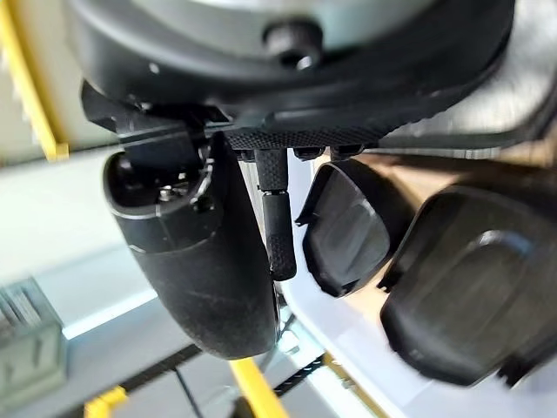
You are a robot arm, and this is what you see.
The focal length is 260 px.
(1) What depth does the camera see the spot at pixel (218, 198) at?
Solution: It's about 60 millimetres away.
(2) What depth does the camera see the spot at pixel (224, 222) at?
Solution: It's about 63 millimetres away.
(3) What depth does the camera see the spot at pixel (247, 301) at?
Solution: It's about 75 millimetres away.
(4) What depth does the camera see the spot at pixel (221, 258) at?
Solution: It's about 65 millimetres away.
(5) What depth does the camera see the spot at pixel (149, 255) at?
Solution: It's about 61 millimetres away.
